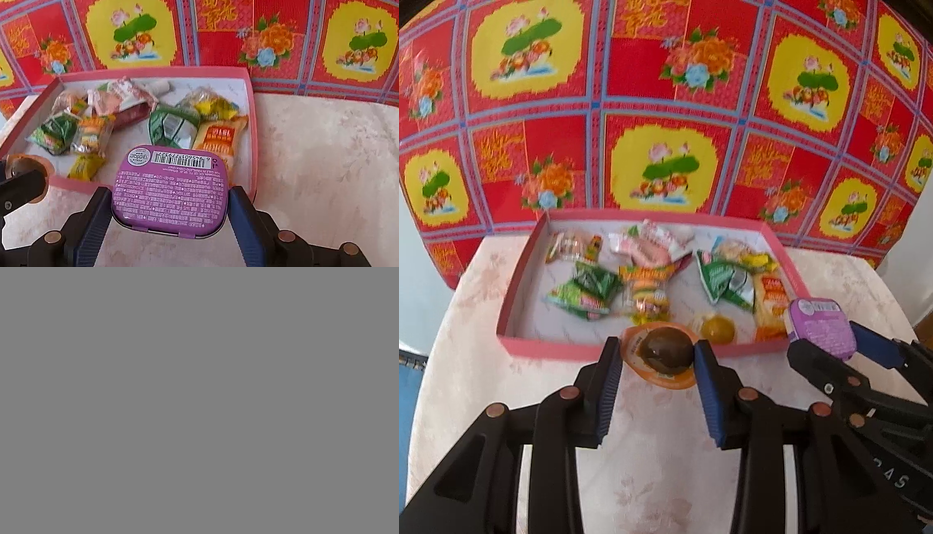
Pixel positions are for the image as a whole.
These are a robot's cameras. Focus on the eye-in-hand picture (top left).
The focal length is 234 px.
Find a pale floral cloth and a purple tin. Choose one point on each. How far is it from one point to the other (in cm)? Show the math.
Pale floral cloth: pixel (342, 198), depth ≈ 16.2 cm
Purple tin: pixel (171, 191), depth ≈ 10.9 cm
Offset in the image plane ≈ 15.7 cm
Depth offset = 16.2 - 10.9 = 5.3 cm
Distance = √(offset in the image plane² + depth offset²) = √(15.7² + 5.3²) = 16.6 cm
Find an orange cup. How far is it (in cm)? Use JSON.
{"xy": [26, 166], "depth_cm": 13.9}
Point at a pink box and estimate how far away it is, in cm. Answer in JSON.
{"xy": [255, 141], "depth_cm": 18.8}
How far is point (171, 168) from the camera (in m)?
0.12
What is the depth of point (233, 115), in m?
0.22
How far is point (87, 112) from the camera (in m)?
0.29
